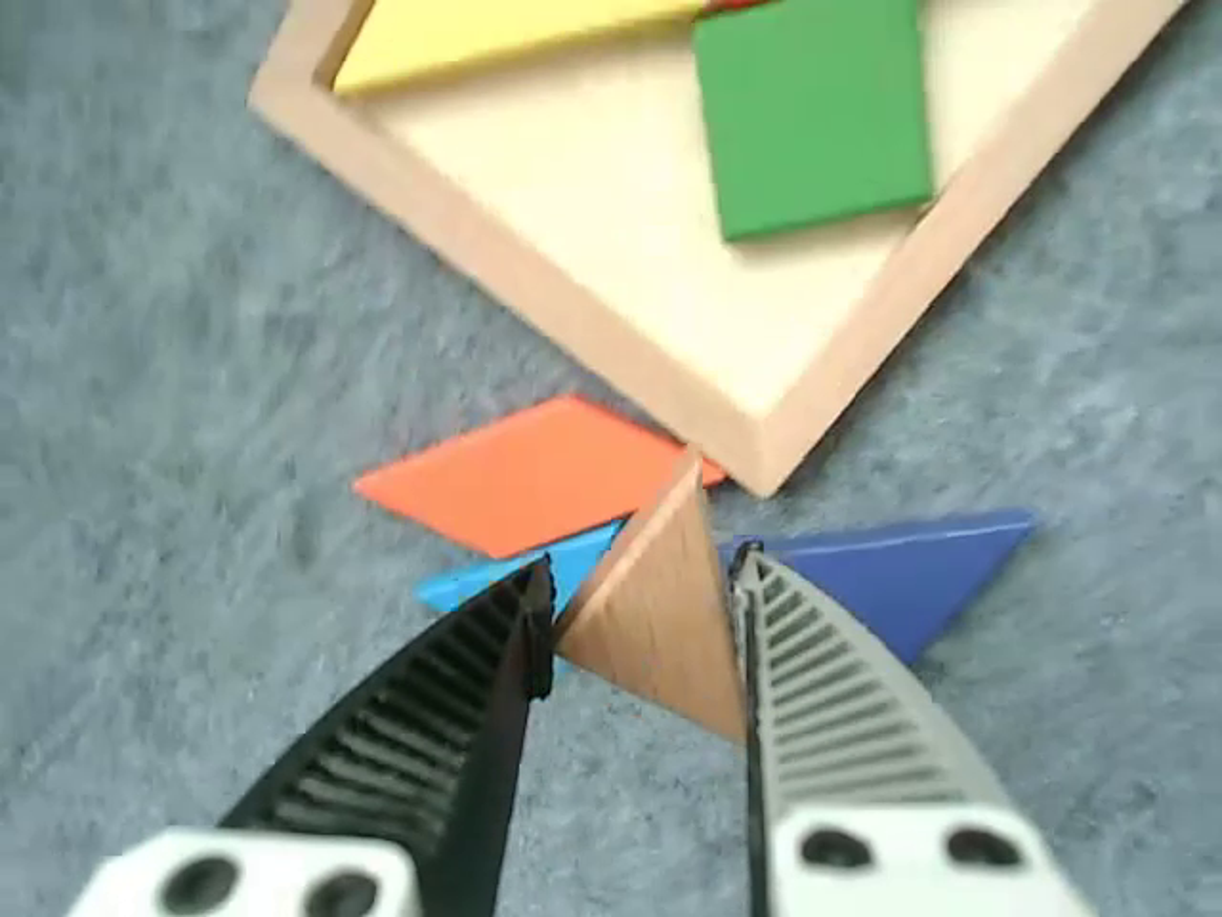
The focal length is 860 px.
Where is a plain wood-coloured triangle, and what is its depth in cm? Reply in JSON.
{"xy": [659, 610], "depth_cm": 11.8}
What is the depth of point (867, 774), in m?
0.083
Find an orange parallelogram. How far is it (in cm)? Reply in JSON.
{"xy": [533, 476], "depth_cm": 16.7}
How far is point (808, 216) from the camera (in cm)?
14.6
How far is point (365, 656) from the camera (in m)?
0.195
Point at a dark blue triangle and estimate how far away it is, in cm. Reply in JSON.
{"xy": [886, 574], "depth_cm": 16.1}
